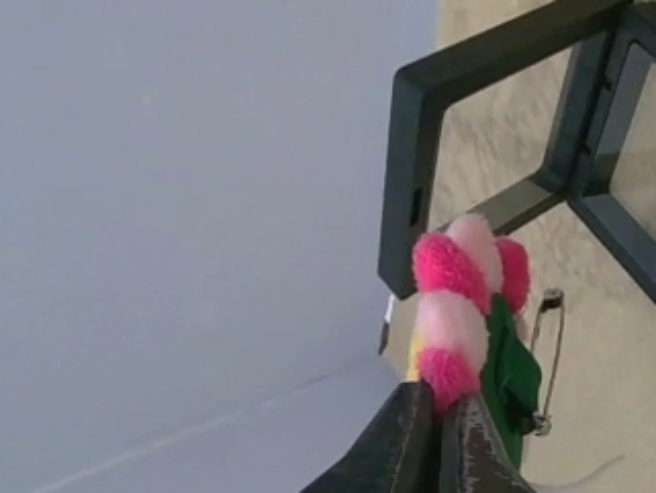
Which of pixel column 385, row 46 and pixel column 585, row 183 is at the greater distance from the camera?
That would be pixel column 385, row 46.
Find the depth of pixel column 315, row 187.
Maybe 38.7 cm.
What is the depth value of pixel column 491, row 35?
19.7 cm from the camera.
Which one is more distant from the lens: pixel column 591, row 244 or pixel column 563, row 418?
It's pixel column 563, row 418.
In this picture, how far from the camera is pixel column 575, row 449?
Roughly 32.4 cm from the viewpoint.
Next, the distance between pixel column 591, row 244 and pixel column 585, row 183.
About 3.1 cm apart.
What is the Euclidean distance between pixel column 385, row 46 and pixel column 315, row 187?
Approximately 7.5 cm.
